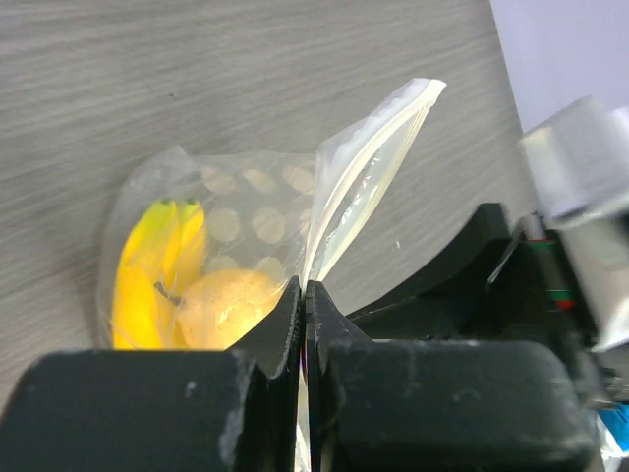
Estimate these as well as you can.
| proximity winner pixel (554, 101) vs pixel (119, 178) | Pixel (119, 178). |
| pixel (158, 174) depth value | 0.310 m. |
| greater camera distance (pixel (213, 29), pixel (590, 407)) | Pixel (213, 29). |
